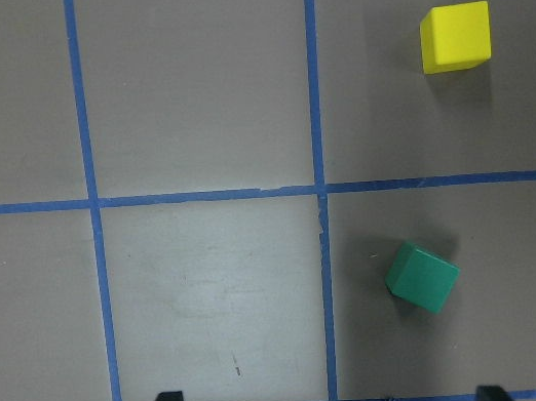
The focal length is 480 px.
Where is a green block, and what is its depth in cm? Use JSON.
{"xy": [422, 278], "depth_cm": 47.1}
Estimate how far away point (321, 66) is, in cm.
47.3
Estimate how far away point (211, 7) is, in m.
0.47
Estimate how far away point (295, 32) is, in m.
0.47
